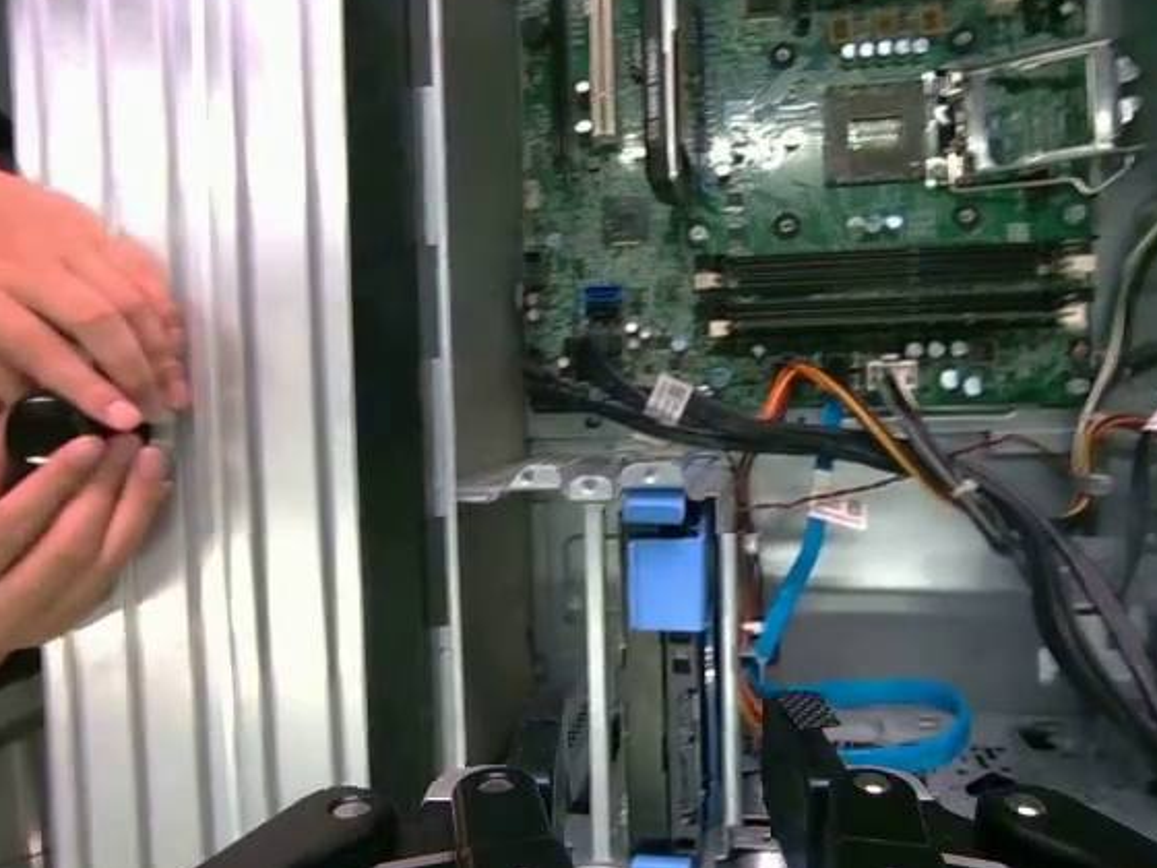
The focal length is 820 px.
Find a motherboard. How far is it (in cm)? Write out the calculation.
Location: (817, 143)
Edges: (523, 156), (1118, 156)
Apparent size = 1118 − 523 = 595 px
Real size ≈ 24.9 cm
Distance = focal length × real size ÷ apparent size = 820 × 24.9 ÷ 595 = 34.3 cm
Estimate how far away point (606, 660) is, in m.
0.241
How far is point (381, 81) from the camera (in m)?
0.226
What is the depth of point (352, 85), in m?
0.227
